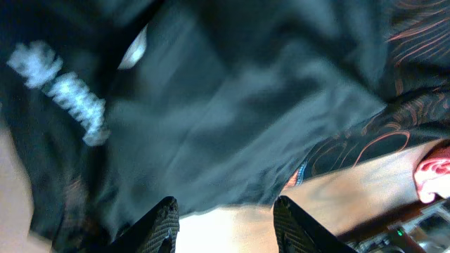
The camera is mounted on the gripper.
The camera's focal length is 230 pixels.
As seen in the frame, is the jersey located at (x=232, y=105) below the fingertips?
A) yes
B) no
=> B
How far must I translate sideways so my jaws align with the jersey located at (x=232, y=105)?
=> 0.004 m right.
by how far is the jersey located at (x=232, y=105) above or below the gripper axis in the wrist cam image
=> 0.016 m up.
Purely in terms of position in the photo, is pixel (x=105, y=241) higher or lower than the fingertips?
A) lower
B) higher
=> A
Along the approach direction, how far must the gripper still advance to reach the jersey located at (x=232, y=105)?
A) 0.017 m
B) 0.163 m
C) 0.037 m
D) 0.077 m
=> D
